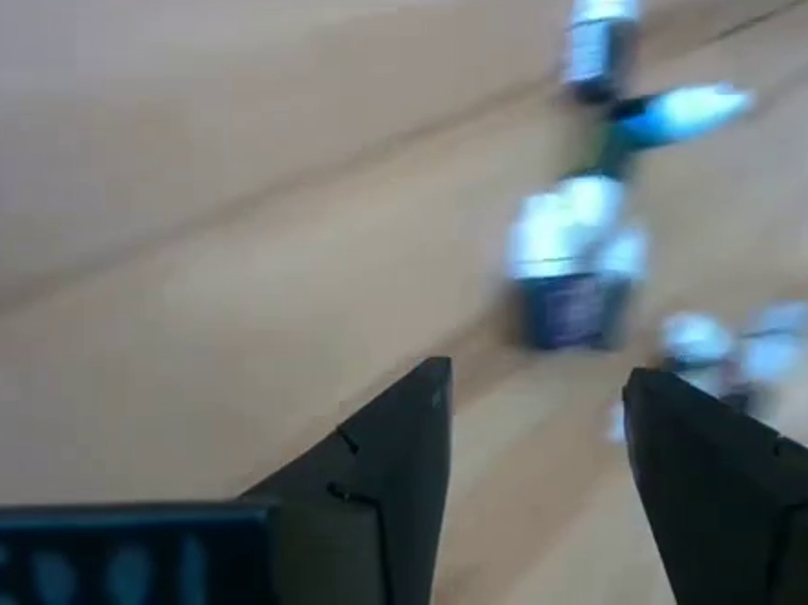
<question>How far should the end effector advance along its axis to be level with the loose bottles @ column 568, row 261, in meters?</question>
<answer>Roughly 0.061m ahead of the tips.</answer>
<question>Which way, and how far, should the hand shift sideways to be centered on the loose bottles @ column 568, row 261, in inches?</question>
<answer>About 0.5in to the right.</answer>
